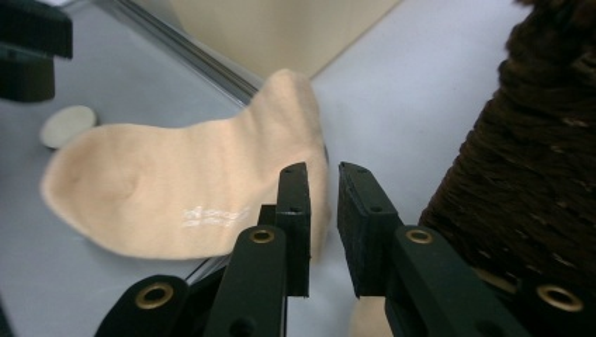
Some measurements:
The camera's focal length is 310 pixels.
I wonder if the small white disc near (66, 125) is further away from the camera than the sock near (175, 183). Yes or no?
Yes.

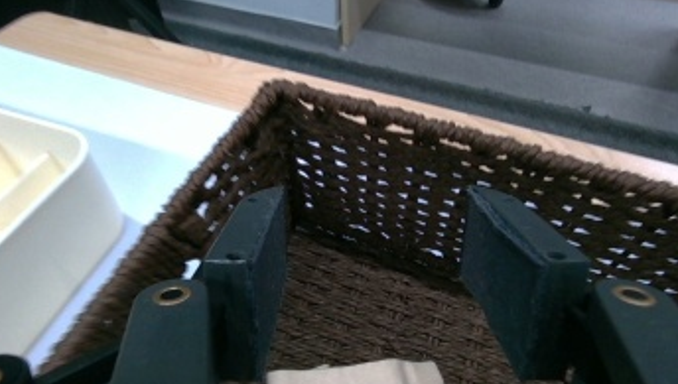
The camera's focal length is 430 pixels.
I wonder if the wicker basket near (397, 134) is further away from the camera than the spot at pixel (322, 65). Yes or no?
No.

